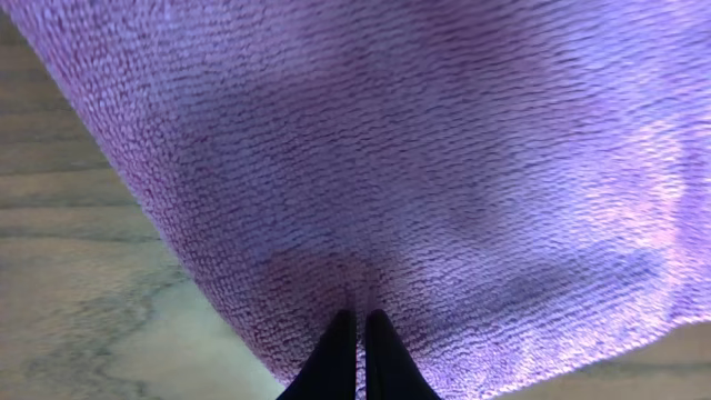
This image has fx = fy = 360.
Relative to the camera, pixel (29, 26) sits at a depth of 7.5 centimeters.
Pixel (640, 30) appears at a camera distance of 8.4 centimeters.
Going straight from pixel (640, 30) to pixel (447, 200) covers 6.0 centimeters.
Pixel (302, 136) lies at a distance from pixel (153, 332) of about 7.1 centimeters.
